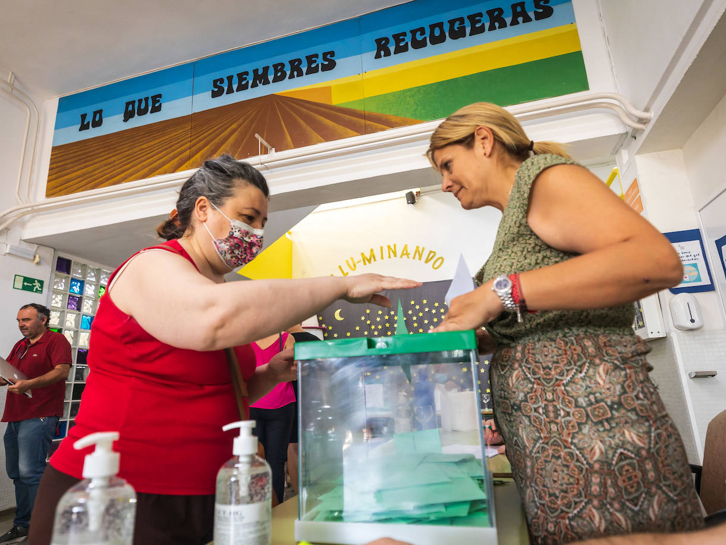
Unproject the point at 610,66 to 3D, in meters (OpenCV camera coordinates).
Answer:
(1.60, -1.33, 2.87)

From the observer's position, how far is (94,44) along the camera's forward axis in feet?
12.3

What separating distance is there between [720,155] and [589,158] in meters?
0.88

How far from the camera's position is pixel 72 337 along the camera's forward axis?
14.5 ft

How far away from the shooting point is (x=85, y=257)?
183 inches

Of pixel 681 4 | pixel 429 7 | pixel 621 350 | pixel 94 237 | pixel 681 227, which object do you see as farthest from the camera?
pixel 94 237

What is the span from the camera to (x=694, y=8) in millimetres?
1820

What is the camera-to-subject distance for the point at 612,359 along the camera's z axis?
68cm

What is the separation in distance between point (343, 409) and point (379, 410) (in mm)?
62

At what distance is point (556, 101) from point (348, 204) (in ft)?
8.03

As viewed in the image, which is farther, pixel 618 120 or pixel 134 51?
pixel 134 51

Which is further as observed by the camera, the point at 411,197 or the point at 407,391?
the point at 411,197

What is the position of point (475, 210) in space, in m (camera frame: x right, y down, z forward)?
(1.10, -0.60, 4.31)

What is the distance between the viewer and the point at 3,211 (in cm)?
388

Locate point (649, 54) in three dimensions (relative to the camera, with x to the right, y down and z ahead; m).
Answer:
(1.50, -1.15, 2.33)

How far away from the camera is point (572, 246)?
72 cm

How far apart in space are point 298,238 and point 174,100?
1.80 metres

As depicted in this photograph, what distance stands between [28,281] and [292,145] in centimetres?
287

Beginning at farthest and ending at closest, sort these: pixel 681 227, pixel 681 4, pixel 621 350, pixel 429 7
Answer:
pixel 429 7
pixel 681 227
pixel 681 4
pixel 621 350

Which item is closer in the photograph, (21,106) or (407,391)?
(407,391)

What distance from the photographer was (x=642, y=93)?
2479 mm

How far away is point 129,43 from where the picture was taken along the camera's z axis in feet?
12.3

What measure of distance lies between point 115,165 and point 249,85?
1.40m
